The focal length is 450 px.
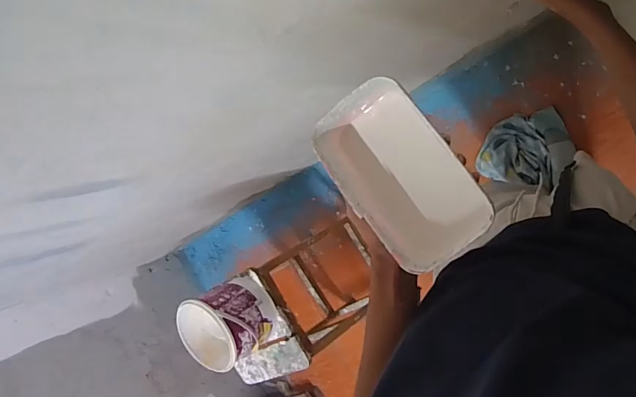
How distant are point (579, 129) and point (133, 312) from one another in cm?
203.0

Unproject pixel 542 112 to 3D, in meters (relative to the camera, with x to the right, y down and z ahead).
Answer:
(0.725, -0.270, 1.309)

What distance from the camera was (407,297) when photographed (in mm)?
494

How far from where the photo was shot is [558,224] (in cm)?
46.4

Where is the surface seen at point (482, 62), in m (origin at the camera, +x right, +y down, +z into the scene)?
(0.542, -0.453, 1.378)

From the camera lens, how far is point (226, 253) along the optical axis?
2183 mm

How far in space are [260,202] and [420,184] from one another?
5.111 ft

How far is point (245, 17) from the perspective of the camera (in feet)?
1.704

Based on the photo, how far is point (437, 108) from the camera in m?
1.496

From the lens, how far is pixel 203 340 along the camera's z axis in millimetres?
1094

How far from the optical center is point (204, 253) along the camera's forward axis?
87.31 inches

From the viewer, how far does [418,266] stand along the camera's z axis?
17.17 inches

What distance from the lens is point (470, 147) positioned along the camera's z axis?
4.722ft

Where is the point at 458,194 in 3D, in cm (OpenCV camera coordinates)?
(13.6, -0.2, 42.3)
